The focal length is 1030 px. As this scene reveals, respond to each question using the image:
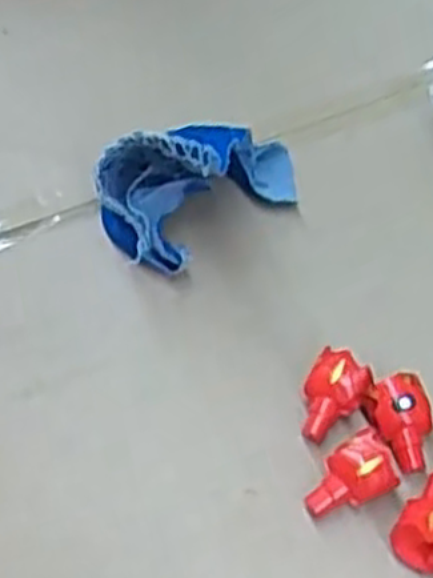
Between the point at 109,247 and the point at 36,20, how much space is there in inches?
5.13

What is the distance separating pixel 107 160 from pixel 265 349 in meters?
0.07

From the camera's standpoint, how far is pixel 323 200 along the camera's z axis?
33.7 cm

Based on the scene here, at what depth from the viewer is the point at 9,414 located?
293 mm

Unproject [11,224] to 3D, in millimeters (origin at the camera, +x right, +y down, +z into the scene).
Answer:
(-66, -21, 334)

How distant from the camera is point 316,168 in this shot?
34.7 cm

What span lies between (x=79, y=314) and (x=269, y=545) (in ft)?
0.30

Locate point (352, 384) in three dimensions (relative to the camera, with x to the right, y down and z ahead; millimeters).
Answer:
(37, 26, 281)

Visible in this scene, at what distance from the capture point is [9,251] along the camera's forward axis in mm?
328

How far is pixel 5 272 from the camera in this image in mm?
323

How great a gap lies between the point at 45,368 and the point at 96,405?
0.02 m

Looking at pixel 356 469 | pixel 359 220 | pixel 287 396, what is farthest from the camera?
pixel 359 220

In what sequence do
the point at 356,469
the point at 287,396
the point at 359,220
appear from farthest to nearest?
the point at 359,220, the point at 287,396, the point at 356,469

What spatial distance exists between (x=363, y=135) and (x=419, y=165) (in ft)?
0.07

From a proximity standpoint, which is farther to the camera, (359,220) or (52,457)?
(359,220)

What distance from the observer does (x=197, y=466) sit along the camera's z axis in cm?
28.0

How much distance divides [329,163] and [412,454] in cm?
11.6

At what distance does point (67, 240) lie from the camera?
32.7 cm

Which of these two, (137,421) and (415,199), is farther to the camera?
(415,199)

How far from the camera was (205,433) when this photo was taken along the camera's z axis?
0.939 ft

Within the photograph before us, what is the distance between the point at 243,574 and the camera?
0.868ft

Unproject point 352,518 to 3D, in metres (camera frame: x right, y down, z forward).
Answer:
(0.036, 0.060, 0.271)
